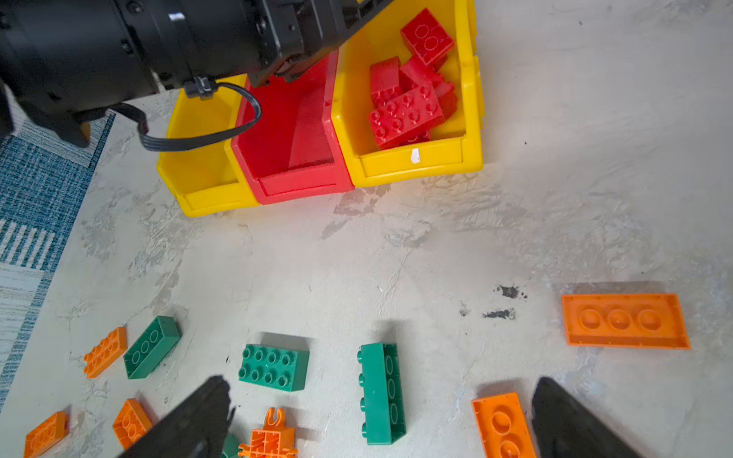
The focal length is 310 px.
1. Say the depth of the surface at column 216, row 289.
About 15.1 in from the camera.
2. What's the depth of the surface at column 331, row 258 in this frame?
Roughly 12.7 in.
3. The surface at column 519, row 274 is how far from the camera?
It's about 9.4 in away.
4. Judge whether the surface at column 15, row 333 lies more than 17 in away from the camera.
Yes
